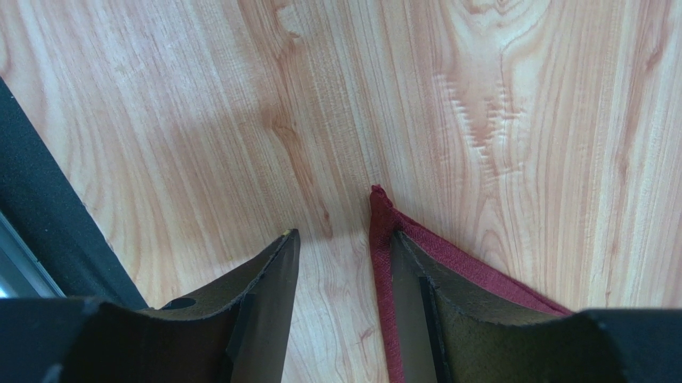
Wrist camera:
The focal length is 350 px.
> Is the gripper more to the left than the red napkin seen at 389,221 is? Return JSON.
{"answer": true}
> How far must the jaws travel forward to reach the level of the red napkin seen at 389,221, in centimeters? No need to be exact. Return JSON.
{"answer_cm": 1}
